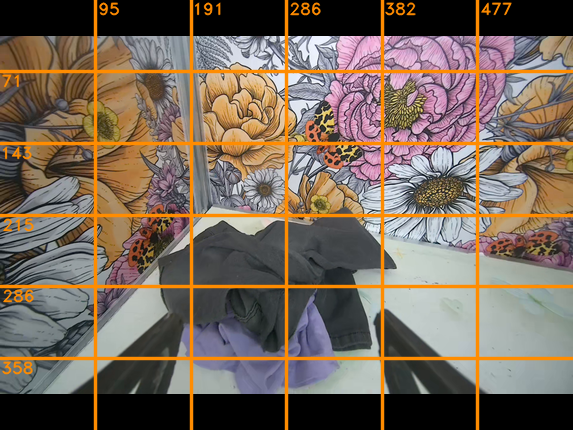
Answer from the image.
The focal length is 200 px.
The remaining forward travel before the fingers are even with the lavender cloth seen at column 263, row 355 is 8.6 centimeters.
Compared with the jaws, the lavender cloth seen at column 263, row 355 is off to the left.
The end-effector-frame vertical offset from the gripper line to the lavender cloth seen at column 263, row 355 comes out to 17.8 centimeters down.
